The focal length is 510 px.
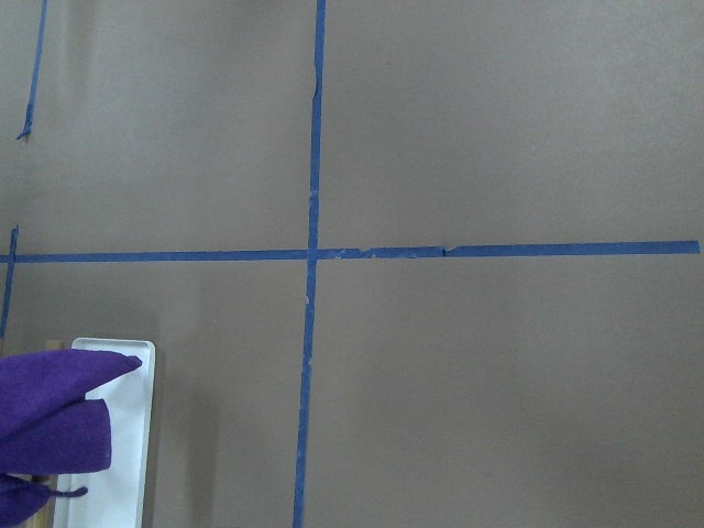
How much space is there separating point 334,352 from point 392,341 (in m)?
0.056

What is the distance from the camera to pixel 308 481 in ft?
1.524

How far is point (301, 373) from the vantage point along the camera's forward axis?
18.94 inches

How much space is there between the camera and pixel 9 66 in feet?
2.216

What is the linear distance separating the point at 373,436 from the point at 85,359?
0.852 feet

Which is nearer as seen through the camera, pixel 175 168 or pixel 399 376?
pixel 399 376

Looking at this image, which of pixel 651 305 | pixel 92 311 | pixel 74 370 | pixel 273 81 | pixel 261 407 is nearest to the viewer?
pixel 651 305

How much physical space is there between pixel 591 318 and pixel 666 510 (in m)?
0.149

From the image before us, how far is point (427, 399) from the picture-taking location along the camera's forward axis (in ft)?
1.445

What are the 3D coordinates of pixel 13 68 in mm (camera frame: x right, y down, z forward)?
(-452, -258, 673)

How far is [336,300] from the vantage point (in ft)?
1.574

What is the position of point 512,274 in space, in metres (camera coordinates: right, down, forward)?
(0.135, 0.010, 0.432)

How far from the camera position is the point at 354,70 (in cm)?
50.7

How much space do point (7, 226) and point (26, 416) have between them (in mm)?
337

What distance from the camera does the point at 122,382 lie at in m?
0.543

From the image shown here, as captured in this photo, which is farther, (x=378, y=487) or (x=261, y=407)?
(x=261, y=407)

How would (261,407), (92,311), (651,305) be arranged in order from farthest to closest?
(92,311) > (261,407) > (651,305)

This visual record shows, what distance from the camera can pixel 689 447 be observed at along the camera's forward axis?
375mm

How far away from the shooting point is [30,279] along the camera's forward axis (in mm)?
610

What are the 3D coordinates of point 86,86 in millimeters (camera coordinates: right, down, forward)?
(-328, -217, 624)

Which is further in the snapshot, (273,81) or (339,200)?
(273,81)

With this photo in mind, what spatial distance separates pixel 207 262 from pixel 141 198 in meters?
0.119

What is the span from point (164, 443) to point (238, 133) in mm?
331
